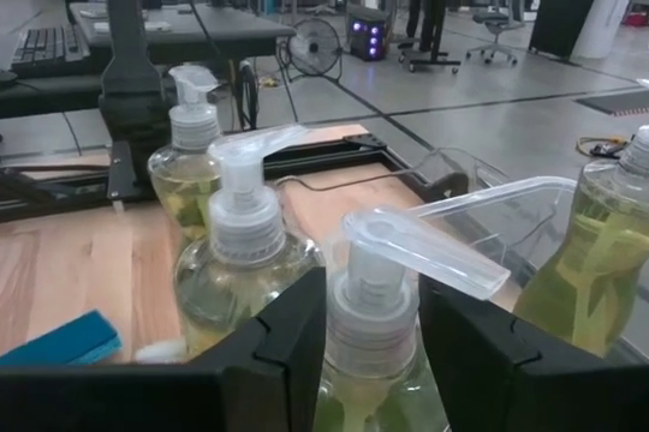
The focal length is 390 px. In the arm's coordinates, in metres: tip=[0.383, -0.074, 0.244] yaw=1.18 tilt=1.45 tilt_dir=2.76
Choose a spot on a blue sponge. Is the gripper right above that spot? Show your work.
Blue sponge: at (83, 341)
Going straight down, the gripper lands at: (371, 285)
Error right in the image ≈ -0.229 m
Error up in the image ≈ 0.156 m (measured parallel to the ground, though from here the point appears below the landing spot)
Image right, in the arm's axes = (cos(yaw), sin(yaw)) = (cos(1.18), sin(1.18)) = (0.381, 0.925)
Image up, in the arm's axes = (-sin(yaw), cos(yaw)) = (-0.925, 0.381)
Move = error right × image right + error up × image up = -0.229 × (0.381, 0.925) + 0.156 × (-0.925, 0.381) = (-0.232, -0.152) m
Goal = tip + move = (0.383, -0.074) + (-0.232, -0.152) = (0.151, -0.226) m
Length of the move = √((-0.232)² + (-0.152)²) = 0.277 m
Lined up (within 0.02 m)? 0.277 ≥ 0.02, so no
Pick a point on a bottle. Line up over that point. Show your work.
Bottle: at (636, 204)
Going straight down, the gripper lands at: (371, 285)
Error right in the image ≈ 0.157 m
Error up in the image ≈ 0.107 m
Image right, in the arm's axes = (cos(yaw), sin(yaw)) = (cos(1.18), sin(1.18)) = (0.381, 0.925)
Image up, in the arm's axes = (-sin(yaw), cos(yaw)) = (-0.925, 0.381)
Move = error right × image right + error up × image up = 0.157 × (0.381, 0.925) + 0.107 × (-0.925, 0.381) = (-0.039, 0.186) m
Goal = tip + move = (0.383, -0.074) + (-0.039, 0.186) = (0.344, 0.112) m
Length of the move = √((-0.039)² + 0.186²) = 0.190 m
Lined up to begin with (within 0.02 m)? 0.190 ≥ 0.02, so no
